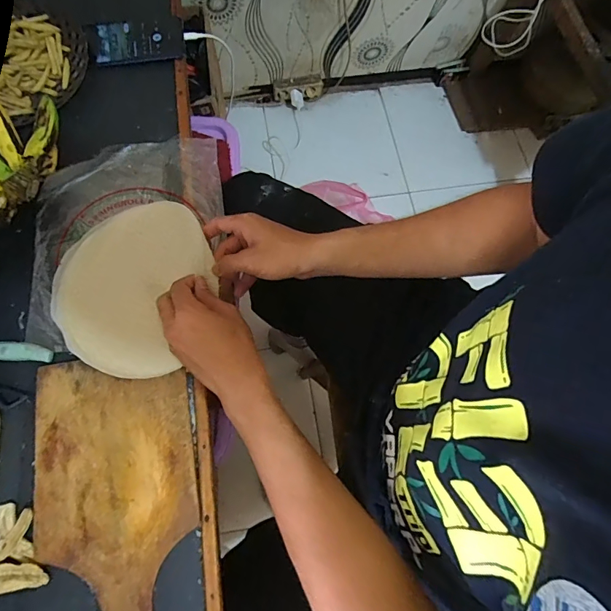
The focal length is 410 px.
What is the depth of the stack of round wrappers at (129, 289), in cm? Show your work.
Opposite edges: (137, 205), (137, 379)
Actual size ≈ 20.5 cm
Size in the image = 379 − 205 = 174 px
Distance from the camera = focal length × actual size / size in the image = 410 × 20.5 / 174 = 48.3 cm
